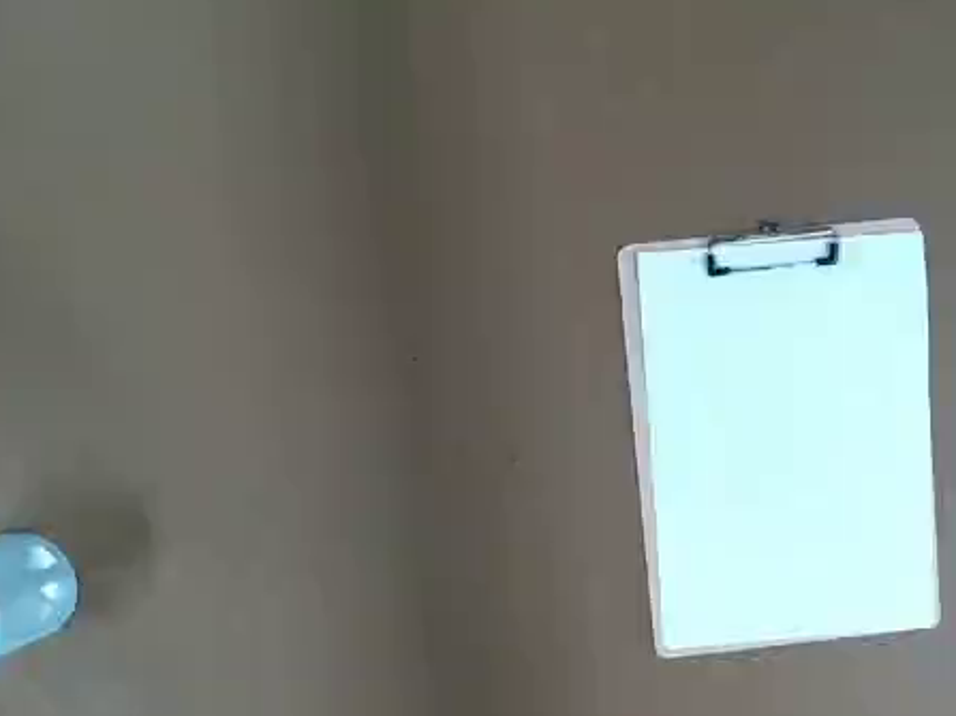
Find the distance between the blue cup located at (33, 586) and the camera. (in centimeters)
Approx. 56.5 cm

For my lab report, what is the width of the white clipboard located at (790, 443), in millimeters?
Approx. 220 mm

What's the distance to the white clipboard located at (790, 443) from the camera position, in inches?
Approx. 24.0 in

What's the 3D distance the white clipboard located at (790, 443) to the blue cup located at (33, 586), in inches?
Approx. 21.4 in

